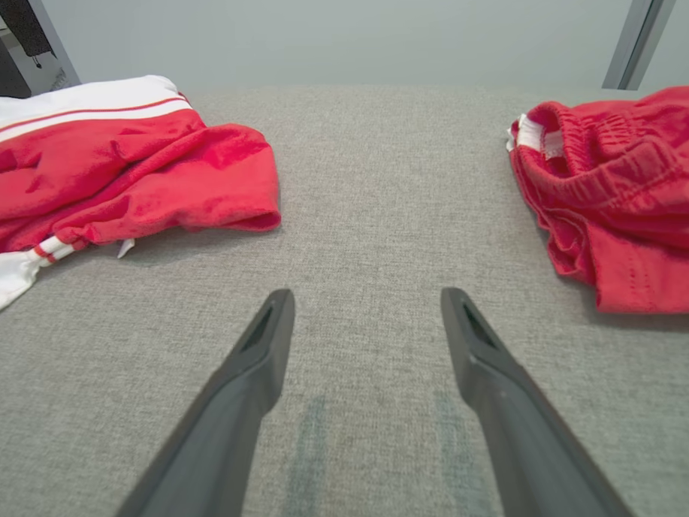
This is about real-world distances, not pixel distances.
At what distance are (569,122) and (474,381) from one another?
173 mm

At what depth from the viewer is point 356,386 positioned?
142 mm

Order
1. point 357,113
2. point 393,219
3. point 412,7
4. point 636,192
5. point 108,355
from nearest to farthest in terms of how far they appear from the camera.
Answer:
point 636,192
point 108,355
point 393,219
point 357,113
point 412,7

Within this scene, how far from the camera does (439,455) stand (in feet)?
0.407

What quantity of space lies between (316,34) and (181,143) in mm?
461

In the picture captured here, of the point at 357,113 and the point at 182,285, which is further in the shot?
the point at 357,113

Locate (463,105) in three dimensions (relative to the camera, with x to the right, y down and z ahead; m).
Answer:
(0.100, -0.130, 0.306)

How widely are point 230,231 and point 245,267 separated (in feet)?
0.098

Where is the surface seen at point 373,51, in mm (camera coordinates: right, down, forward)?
(47, -338, 594)

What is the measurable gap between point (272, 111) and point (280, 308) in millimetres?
275

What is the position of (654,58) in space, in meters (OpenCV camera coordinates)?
(0.492, -0.319, 0.529)

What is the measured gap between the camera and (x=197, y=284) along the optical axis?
185 mm

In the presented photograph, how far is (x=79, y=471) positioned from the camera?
137mm

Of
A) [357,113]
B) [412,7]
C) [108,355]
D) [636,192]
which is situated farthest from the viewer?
[412,7]

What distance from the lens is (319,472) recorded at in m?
0.126

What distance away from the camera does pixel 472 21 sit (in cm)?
53.8

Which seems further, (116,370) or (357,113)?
(357,113)

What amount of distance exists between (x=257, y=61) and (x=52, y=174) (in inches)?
20.62

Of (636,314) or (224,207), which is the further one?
(224,207)

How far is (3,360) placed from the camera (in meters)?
0.173

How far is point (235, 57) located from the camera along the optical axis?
0.641m

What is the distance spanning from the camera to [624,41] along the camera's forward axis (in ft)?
1.703

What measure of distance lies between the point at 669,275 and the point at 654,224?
0.021m
